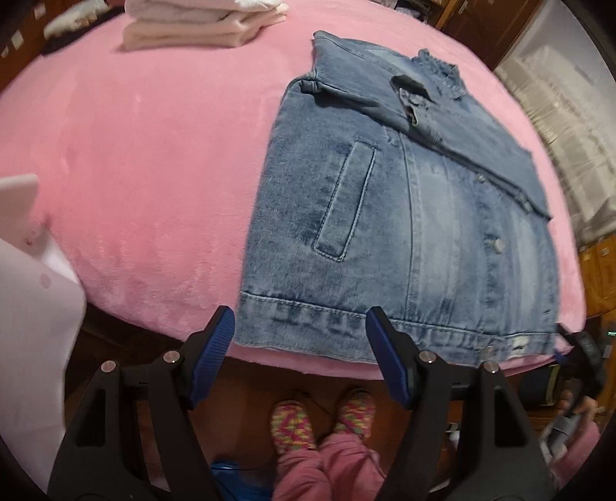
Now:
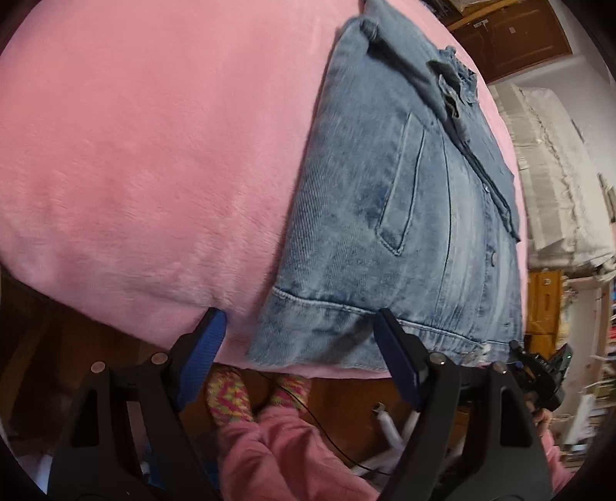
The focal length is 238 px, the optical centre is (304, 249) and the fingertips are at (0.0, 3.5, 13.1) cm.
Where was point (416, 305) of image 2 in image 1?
[374, 300]
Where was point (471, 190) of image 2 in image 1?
[449, 186]
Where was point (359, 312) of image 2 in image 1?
[309, 306]
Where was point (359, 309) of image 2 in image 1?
[309, 304]
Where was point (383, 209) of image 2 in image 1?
[320, 229]
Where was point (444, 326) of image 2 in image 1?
[429, 320]
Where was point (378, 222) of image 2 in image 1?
[315, 239]
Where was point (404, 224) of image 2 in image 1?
[345, 236]
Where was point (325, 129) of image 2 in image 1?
[260, 189]
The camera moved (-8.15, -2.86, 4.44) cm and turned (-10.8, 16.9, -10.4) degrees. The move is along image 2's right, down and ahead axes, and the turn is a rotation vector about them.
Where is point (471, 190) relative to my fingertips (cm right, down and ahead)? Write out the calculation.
In image 1: (449, 186)
Lens distortion: too large to triangulate
Depth ≈ 22.2 cm
Right of the camera ≈ 19.6 cm
Down from the camera ≈ -6.9 cm
From the fingertips = (right, down, depth) - fingertips = (19.6, -6.9, 22.2) - (0.0, 3.5, 13.1) = (19.6, -10.4, 9.1) cm
Between the fingers? no
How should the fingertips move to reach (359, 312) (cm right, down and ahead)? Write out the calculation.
In image 1: (309, 306)
Lens distortion: small
Corrected for the turn = (309, 306) rotated by (10.8, -16.9, 10.4) degrees = (231, 255)
Parallax in x = 231 - 359 = -128 px
Pixels from centre = 231 - 304 = -73 px
Depth = (focal length × move right - pixels from centre × move ahead) / parallax = (238 × (-8.15) - (-73) × 4.44) / (-128) = (-1939.7 - (-324.12)) / (-128) = -1615.58 / (-128) = 12.6 cm
Right of the camera ≈ 3.1 cm
Down from the camera ≈ 3.5 cm
From the fingertips = (right, down, depth) - fingertips = (3.1, 3.5, 12.6) - (0.0, 3.5, 13.1) = (3.1, 0.0, -0.5) cm
Between the fingers? maybe
